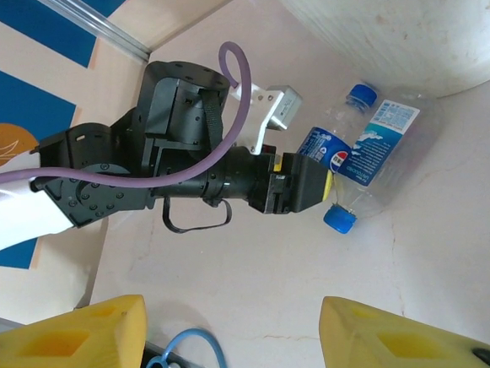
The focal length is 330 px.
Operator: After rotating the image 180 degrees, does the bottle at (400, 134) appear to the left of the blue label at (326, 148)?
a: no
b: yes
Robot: b
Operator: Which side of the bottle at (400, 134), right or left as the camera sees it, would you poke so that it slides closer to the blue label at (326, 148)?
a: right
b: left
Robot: a
